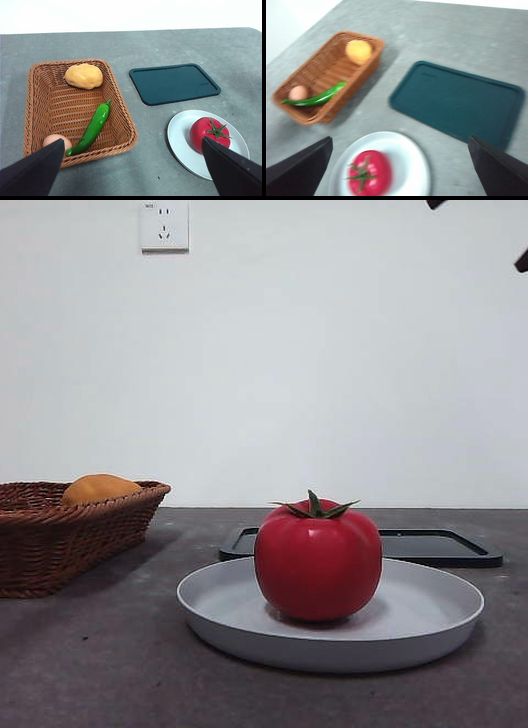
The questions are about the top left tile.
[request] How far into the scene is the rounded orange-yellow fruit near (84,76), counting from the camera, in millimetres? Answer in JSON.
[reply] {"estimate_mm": 460}
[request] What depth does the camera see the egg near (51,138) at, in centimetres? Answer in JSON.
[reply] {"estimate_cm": 34.7}
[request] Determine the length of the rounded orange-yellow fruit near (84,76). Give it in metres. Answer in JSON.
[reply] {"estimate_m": 0.092}
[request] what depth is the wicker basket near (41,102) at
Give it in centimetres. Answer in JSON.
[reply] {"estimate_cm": 41.8}
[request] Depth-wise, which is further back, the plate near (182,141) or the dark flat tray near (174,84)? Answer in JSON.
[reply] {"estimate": "dark flat tray"}
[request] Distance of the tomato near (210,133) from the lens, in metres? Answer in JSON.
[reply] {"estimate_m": 0.387}
